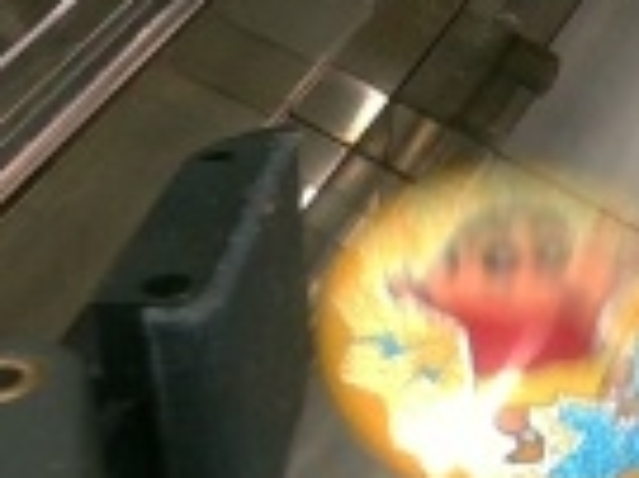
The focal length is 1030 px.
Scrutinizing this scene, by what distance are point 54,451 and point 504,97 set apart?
6.41 inches

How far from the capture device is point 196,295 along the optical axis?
8.0 centimetres

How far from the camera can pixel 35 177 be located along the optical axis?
9.3cm

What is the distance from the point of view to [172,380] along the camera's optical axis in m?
0.080

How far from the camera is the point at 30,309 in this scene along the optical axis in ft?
0.330

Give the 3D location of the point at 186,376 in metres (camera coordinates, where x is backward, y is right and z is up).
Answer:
(-0.079, -0.010, -0.010)

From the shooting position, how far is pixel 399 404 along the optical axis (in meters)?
0.095

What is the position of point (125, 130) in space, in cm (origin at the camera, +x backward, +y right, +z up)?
(-9.9, -1.7, 1.0)

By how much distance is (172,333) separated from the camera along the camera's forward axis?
0.078 m

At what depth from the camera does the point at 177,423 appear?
81 mm

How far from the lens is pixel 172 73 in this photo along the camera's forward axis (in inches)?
4.11

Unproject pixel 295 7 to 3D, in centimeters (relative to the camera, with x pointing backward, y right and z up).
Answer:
(-12.7, -0.2, 2.8)

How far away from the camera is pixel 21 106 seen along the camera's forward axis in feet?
0.307
